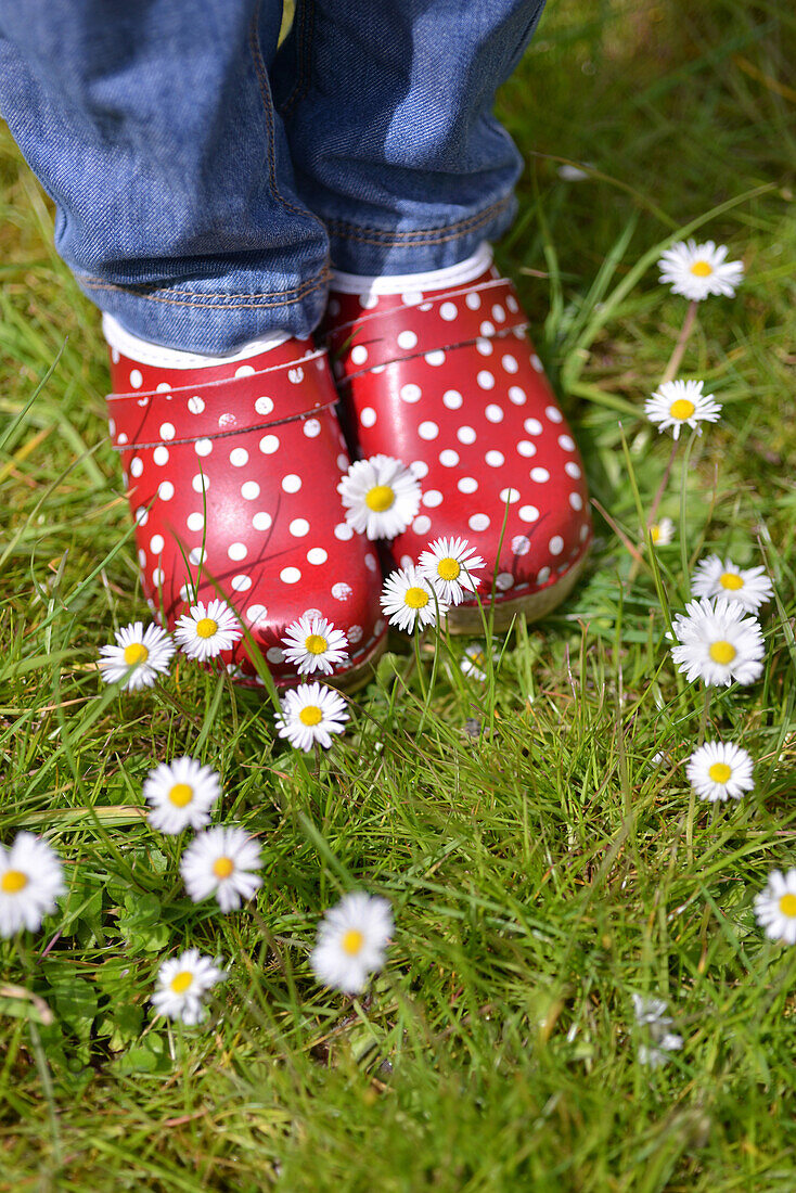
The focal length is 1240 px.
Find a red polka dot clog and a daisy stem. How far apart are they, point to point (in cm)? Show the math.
Red polka dot clog: at (470, 436), depth ≈ 35.5 cm
Daisy stem: at (680, 344), depth ≈ 38.6 cm
Offset in the image plane ≈ 7.5 cm
Depth offset = 38.6 - 35.5 = 3.1 cm
Distance = sqrt(offset in the image plane^2 + depth offset^2) = sqrt(7.5^2 + 3.1^2) = 8.1 cm
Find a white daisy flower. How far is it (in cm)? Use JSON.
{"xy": [352, 941], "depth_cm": 26.8}
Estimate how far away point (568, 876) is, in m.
0.309
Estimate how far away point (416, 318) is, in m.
0.358
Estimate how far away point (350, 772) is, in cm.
33.1
